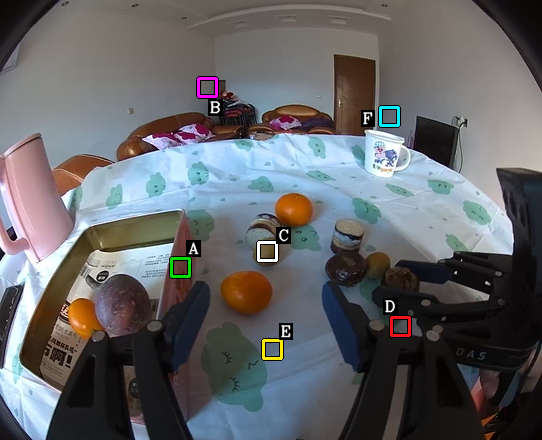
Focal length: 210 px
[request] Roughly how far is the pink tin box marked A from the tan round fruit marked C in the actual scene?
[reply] 80 mm
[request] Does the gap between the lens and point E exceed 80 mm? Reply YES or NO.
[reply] YES
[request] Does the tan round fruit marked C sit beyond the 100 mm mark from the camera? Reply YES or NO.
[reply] YES
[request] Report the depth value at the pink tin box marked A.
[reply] 157 mm
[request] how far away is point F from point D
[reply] 4187 mm
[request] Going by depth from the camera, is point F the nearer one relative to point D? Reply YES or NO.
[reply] NO
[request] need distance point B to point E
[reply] 4738 mm
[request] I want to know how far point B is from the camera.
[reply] 3476 mm
